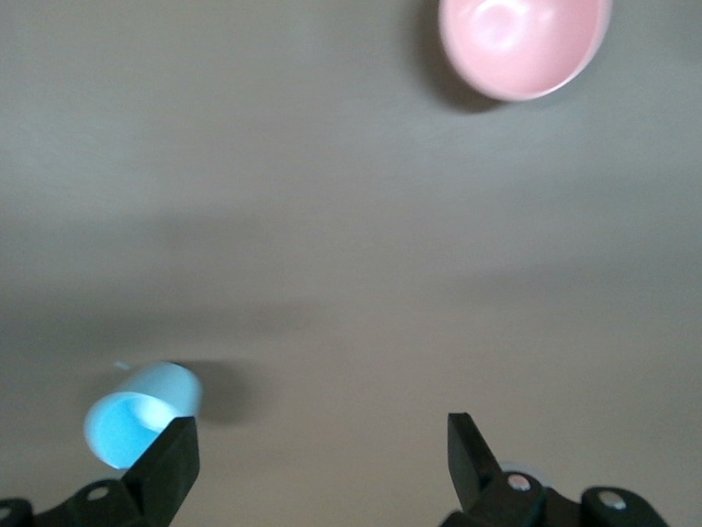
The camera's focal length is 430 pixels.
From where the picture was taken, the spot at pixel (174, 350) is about seventeen inches away.
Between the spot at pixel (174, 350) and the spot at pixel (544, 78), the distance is seventeen inches.
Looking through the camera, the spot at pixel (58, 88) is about fourteen inches away.
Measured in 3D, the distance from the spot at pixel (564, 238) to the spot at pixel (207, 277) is fourteen inches.
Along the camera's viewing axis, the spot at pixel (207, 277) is sixteen inches out.
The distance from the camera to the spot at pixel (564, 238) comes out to seventeen inches.
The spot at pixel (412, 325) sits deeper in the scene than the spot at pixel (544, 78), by three inches.
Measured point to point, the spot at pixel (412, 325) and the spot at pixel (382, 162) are seven inches apart.
